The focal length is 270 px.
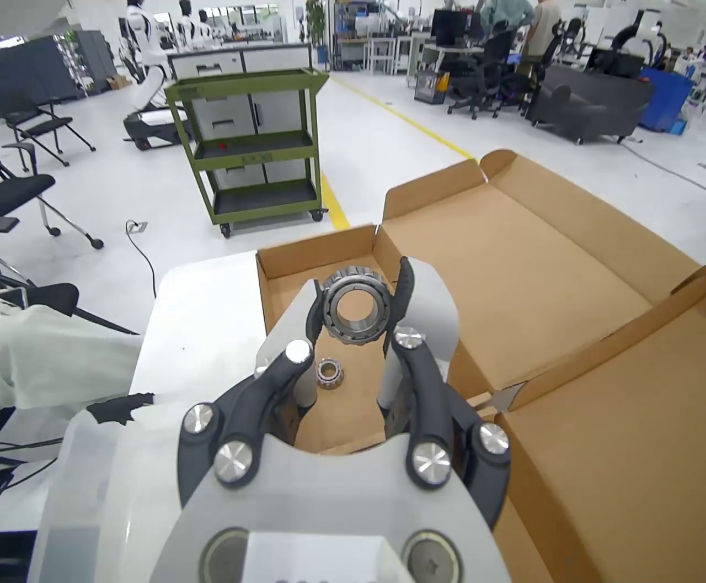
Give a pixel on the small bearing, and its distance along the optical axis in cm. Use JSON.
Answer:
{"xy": [329, 374], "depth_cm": 34.1}

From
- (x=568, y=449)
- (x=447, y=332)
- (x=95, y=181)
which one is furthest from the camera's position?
(x=95, y=181)

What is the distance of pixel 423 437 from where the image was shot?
0.201 ft

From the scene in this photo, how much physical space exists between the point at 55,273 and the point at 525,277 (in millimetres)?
2078

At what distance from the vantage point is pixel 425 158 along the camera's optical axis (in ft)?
7.553

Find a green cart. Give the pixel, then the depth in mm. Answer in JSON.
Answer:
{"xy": [255, 137], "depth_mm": 1458}

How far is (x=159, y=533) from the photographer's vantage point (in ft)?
0.783

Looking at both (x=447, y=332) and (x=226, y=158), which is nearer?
(x=447, y=332)

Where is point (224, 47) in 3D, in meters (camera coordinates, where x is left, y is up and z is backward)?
(0.585, 1.134, -1.205)

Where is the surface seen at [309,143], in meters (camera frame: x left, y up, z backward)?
(0.185, 0.704, -1.334)

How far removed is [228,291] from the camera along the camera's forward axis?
460 millimetres

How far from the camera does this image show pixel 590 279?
29.0 cm

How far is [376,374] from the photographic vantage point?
1.109 ft

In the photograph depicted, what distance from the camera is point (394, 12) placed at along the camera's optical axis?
4.064 metres

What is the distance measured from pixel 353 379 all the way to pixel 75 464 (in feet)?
0.927

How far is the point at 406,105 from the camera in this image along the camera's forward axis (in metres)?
3.425

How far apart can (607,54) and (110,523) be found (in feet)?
13.710

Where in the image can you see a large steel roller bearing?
(356, 312)

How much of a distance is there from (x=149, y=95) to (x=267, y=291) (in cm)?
326.7

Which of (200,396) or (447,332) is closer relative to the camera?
(447,332)
